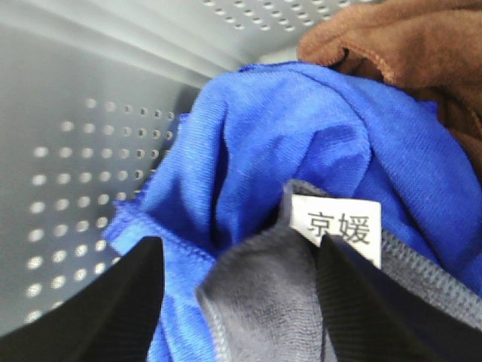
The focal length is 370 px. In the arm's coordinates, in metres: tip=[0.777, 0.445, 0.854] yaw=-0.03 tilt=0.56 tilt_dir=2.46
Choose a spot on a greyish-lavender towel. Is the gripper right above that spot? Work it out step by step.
Greyish-lavender towel: at (260, 298)
Spot straight below the gripper: (254, 253)
Gap right in the picture ≈ 0.001 m
Gap up in the picture ≈ -0.018 m
Picture right, in the arm's axes = (cos(yaw), sin(yaw)) = (cos(-0.03), sin(-0.03)) = (1.000, -0.030)
Picture up, in the arm's axes = (-sin(yaw), cos(yaw)) = (0.030, 1.000)
Move = gap right × picture right + gap up × picture up = 0.001 × (1.000, -0.030) + (-0.018) × (0.030, 1.000) = (0.000, -0.018) m
Target = tip + move = (0.777, 0.445) + (0.000, -0.018) = (0.777, 0.427) m
Distance to move = √(0.000² + (-0.018)²) = 0.018 m
Lined up (within 0.02 m)? 0.018 < 0.02, so yes
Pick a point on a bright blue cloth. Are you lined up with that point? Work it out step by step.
Bright blue cloth: at (302, 143)
Spot straight below the gripper: (254, 253)
Gap right in the picture ≈ 0.007 m
Gap up in the picture ≈ 0.040 m
Picture right, in the arm's axes = (cos(yaw), sin(yaw)) = (cos(-0.03), sin(-0.03)) = (1.000, -0.030)
Picture up, in the arm's axes = (-sin(yaw), cos(yaw)) = (0.030, 1.000)
Move = gap right × picture right + gap up × picture up = 0.007 × (1.000, -0.030) + 0.040 × (0.030, 1.000) = (0.008, 0.040) m
Target = tip + move = (0.777, 0.445) + (0.008, 0.040) = (0.785, 0.485) m
Distance to move = √(0.008² + 0.040²) = 0.041 m
Lined up (within 0.02 m)? 0.041 ≥ 0.02, so no
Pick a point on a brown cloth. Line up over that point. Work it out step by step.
Brown cloth: at (407, 44)
Spot straight below the gripper: (254, 253)
Gap right in the picture ≈ 0.044 m
Gap up in the picture ≈ 0.085 m
Picture right, in the arm's axes = (cos(yaw), sin(yaw)) = (cos(-0.03), sin(-0.03)) = (1.000, -0.030)
Picture up, in the arm's axes = (-sin(yaw), cos(yaw)) = (0.030, 1.000)
Move = gap right × picture right + gap up × picture up = 0.044 × (1.000, -0.030) + 0.085 × (0.030, 1.000) = (0.047, 0.084) m
Target = tip + move = (0.777, 0.445) + (0.047, 0.084) = (0.824, 0.529) m
Distance to move = √(0.047² + 0.084²) = 0.096 m
Lined up before moving (within 0.02 m)? 0.096 ≥ 0.02, so no
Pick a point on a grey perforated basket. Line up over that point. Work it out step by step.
Grey perforated basket: at (68, 114)
Spot straight below the gripper: (254, 253)
Gap right in the picture ≈ -0.074 m
Gap up in the picture ≈ 0.050 m
Picture right, in the arm's axes = (cos(yaw), sin(yaw)) = (cos(-0.03), sin(-0.03)) = (1.000, -0.030)
Picture up, in the arm's axes = (-sin(yaw), cos(yaw)) = (0.030, 1.000)
Move = gap right × picture right + gap up × picture up = -0.074 × (1.000, -0.030) + 0.050 × (0.030, 1.000) = (-0.072, 0.052) m
Target = tip + move = (0.777, 0.445) + (-0.072, 0.052) = (0.705, 0.497) m
Distance to move = √((-0.072)² + 0.052²) = 0.089 m
Lined up before moving (within 0.02 m)? 0.089 ≥ 0.02, so no
